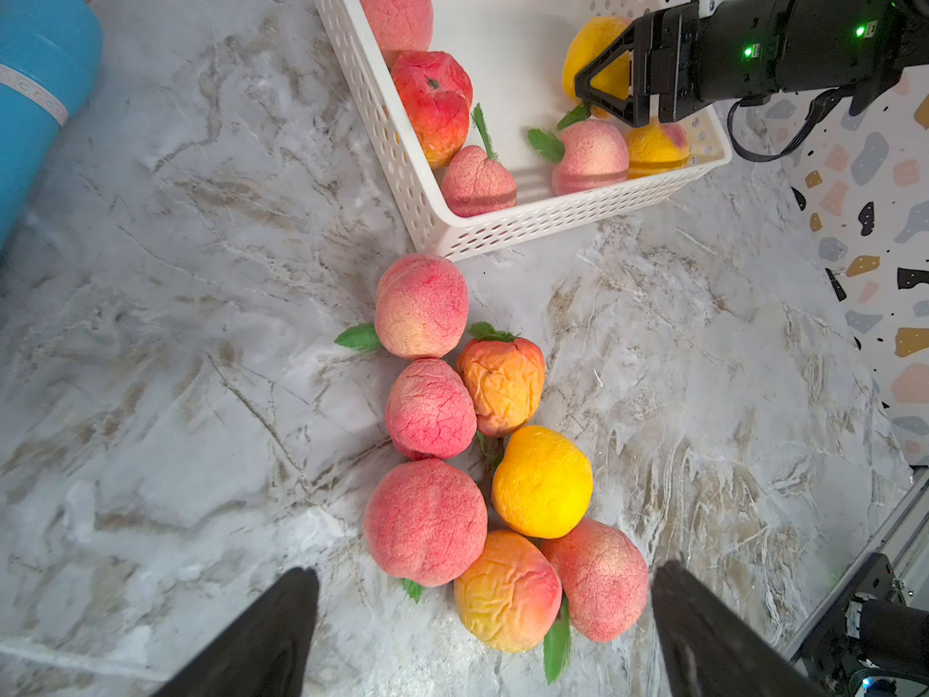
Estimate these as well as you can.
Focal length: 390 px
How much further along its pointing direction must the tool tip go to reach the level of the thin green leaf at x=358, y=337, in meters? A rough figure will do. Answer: Something like 0.20m.
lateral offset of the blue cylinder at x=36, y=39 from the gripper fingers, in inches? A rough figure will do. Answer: Looks like 9in left.
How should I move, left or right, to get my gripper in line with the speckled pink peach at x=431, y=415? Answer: Left, that's it.
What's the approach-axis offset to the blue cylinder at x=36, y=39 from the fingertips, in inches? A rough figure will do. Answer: 8in ahead.
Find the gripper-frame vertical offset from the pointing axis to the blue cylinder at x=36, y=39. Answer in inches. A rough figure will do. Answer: The gripper should go 5in up.
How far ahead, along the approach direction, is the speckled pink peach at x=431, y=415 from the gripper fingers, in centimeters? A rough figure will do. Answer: Roughly 13cm ahead of the tips.
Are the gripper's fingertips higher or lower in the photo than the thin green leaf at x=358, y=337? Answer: The gripper's fingertips are lower in the photo.
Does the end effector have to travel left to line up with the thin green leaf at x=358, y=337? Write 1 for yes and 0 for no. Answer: 1
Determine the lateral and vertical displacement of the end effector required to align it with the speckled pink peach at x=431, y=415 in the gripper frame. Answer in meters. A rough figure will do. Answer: You'd move 0.03m left and 0.04m down.
